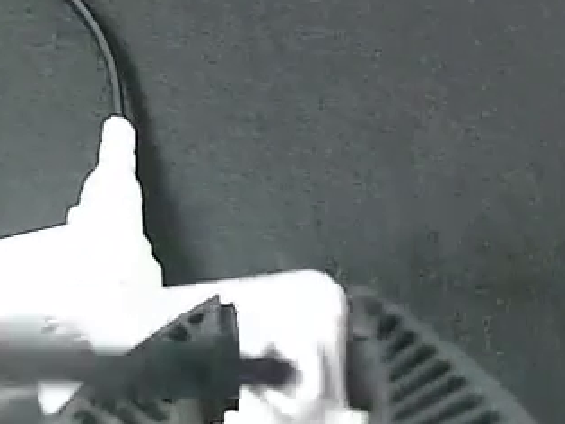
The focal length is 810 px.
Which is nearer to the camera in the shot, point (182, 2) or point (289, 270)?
point (289, 270)

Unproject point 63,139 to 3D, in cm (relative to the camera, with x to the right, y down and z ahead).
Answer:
(-6.3, -2.1, 23.9)

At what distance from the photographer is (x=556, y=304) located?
0.19m

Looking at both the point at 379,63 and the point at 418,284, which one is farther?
the point at 379,63

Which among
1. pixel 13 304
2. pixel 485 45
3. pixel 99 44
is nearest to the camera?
pixel 13 304

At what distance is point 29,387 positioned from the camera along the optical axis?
0.688 ft

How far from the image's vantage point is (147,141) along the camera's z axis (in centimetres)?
23.3

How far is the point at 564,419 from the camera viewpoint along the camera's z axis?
0.18 metres

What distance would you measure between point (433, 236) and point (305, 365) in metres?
0.09

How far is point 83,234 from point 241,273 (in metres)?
0.04

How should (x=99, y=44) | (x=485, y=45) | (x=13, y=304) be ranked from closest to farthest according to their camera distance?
(x=13, y=304) < (x=485, y=45) < (x=99, y=44)

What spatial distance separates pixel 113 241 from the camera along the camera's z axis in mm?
196

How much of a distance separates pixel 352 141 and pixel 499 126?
0.129 ft

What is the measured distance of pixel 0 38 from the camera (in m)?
0.26

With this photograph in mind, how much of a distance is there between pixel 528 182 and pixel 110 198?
106 mm

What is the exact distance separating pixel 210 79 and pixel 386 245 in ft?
0.24

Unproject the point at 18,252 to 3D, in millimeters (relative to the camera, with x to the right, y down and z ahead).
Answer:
(-63, 10, 199)

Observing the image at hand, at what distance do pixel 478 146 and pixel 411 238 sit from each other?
0.03 m

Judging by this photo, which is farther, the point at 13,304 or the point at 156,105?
the point at 156,105

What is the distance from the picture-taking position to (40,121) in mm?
244

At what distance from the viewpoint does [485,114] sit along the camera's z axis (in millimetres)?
216

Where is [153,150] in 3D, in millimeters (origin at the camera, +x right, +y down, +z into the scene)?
(-36, -17, 232)

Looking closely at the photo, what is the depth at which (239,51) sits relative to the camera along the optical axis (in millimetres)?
240
